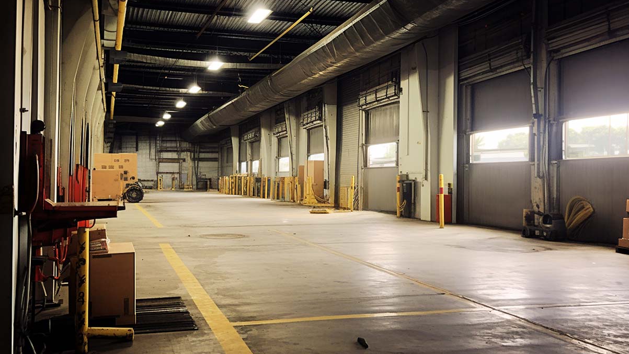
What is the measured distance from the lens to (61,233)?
14.4 feet

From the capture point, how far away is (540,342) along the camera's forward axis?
12.8 ft

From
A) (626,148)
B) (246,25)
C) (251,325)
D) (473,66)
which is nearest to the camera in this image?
(251,325)

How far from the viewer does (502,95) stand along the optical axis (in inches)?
500

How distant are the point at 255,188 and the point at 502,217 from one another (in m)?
20.9

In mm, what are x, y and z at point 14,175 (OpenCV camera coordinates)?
(-1807, -9, 3156)

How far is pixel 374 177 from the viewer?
60.7 ft

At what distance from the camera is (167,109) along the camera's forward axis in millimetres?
38639

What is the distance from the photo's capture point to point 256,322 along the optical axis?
4448mm

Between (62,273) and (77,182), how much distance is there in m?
5.11

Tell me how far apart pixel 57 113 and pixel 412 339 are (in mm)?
4650

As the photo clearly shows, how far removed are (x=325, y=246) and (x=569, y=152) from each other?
5549 millimetres

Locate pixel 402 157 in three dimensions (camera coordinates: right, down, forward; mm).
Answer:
(2689, -608, 15956)

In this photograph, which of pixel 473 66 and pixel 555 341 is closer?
pixel 555 341

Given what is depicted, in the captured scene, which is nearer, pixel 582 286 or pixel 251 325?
pixel 251 325

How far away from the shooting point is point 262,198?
29.1 m

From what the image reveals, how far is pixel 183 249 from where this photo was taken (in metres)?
8.94

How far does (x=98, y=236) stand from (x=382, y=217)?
11.9 metres

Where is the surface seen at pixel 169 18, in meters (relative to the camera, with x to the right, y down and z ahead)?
(-4.75, -5.20, 17.13)

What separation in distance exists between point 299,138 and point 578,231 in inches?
666

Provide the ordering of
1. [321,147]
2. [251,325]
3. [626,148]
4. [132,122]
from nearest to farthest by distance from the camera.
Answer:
[251,325] → [626,148] → [321,147] → [132,122]

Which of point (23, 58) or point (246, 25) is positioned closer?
point (23, 58)

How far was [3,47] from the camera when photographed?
3076 millimetres
